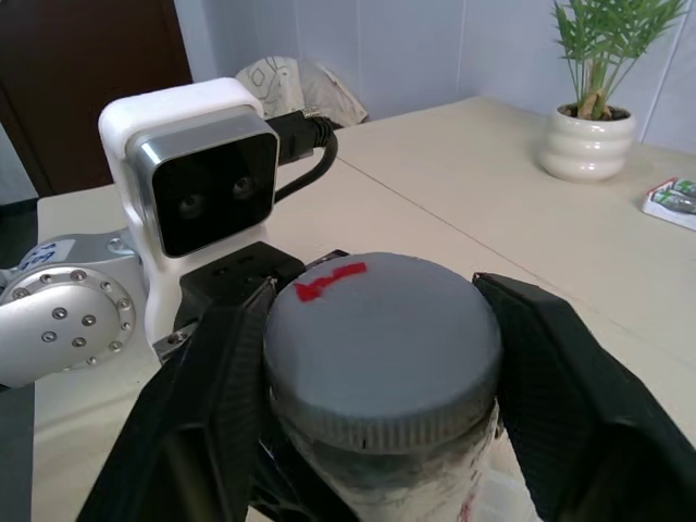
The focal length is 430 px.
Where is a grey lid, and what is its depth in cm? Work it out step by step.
Location: (383, 363)
Endpoints: (265, 353), (500, 353)
Apparent size = 500 − 265 = 235 px
True size ≈ 4.3 cm
Depth = focal length × true size ÷ apparent size = 430 × 4.3 ÷ 235 = 7.9 cm
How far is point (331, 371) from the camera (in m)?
0.075
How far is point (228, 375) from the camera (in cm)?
6.5
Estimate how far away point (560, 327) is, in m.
0.069
